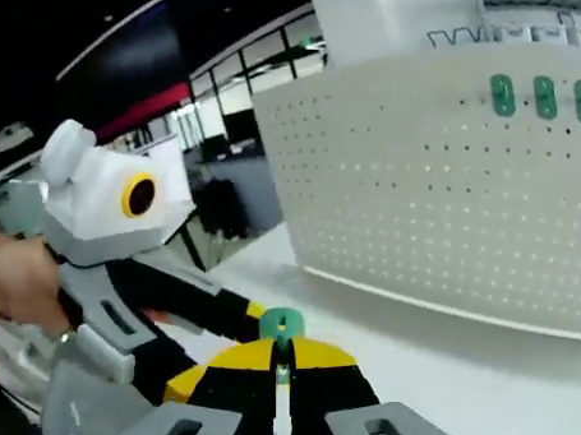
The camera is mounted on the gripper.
Q: I'd like the distance from the camera to the spot at (x=410, y=306). Answer in centimetres. Return JSON.
A: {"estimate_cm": 39.6}
Q: Which one is more in the foreground, the spot at (x=309, y=12) or the spot at (x=217, y=129)? Return JSON.
A: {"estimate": "spot at (x=309, y=12)"}
Q: Distance, the spot at (x=407, y=165) to the spot at (x=282, y=37) (centimetres)? Return JSON.
A: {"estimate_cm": 408.7}
Q: How far apart are the spot at (x=453, y=115) and the spot at (x=309, y=12) in real space, point to point (centimetres)? Return JSON.
A: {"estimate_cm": 390.1}
Q: Looking at this photo, is the spot at (x=453, y=115) or the spot at (x=282, y=37) farther from where the picture was taken? Return JSON.
A: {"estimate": "spot at (x=282, y=37)"}
Q: Distance between the spot at (x=309, y=195) and the spot at (x=410, y=306) please
Answer in centimetres. Return JSON.
A: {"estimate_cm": 25.5}
Q: I'm trying to figure out how much farther back the spot at (x=309, y=195) is than the spot at (x=407, y=165). Any idea (centimetres)? Return JSON.
A: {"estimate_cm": 15.1}
